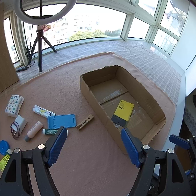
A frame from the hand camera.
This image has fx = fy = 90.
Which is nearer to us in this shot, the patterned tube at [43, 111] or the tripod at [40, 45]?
the patterned tube
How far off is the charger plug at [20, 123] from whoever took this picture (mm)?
187 millimetres
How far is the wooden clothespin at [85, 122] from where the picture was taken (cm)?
24.0 centimetres
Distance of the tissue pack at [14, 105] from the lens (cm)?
20.6 centimetres
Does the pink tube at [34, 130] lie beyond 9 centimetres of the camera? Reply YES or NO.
YES
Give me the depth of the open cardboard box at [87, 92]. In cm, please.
23.9 centimetres
